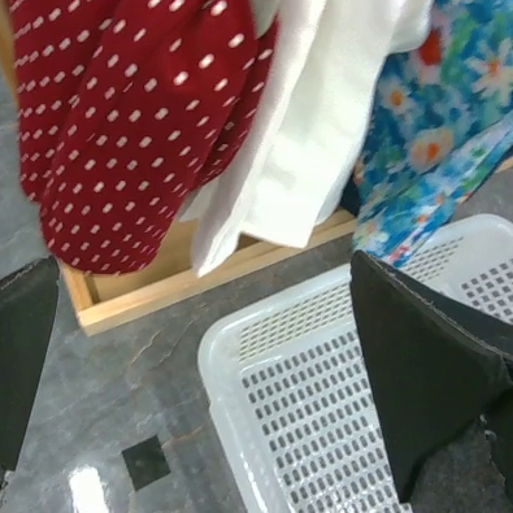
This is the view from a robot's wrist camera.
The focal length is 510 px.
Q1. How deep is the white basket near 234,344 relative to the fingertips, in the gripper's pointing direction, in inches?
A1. 4.5 in

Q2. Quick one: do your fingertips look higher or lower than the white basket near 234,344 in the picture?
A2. higher

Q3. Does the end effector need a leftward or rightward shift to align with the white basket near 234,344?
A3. right

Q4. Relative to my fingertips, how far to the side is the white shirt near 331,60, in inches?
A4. right: 2.4 in

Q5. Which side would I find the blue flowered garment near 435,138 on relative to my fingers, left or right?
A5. right

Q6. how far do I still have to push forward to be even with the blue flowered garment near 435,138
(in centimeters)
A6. 15.2 cm

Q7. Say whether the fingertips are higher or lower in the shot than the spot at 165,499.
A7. higher

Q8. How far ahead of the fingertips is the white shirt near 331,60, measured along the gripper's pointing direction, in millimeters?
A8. 128 mm

